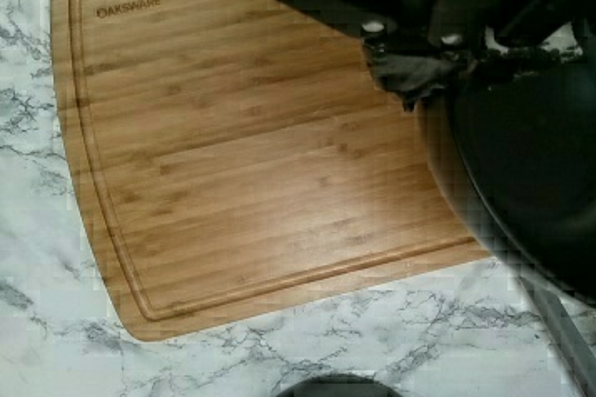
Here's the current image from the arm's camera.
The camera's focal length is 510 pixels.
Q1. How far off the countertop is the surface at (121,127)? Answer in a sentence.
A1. Its height is 0.8 inches.

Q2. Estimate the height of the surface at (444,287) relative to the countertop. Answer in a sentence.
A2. Its height is 0.0 inches.

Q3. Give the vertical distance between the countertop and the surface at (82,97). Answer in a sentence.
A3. It's 0.8 inches up.

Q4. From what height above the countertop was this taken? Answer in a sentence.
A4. It's 16.4 inches up.

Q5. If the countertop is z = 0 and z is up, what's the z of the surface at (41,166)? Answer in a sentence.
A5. It's 0.0 inches up.

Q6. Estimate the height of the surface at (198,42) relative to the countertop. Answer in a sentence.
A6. It's 0.7 inches up.

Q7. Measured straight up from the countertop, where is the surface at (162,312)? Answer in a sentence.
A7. It's 0.8 inches up.

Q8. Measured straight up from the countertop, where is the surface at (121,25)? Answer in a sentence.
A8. Its height is 0.8 inches.

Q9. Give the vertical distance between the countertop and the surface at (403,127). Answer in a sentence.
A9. Its height is 0.7 inches.

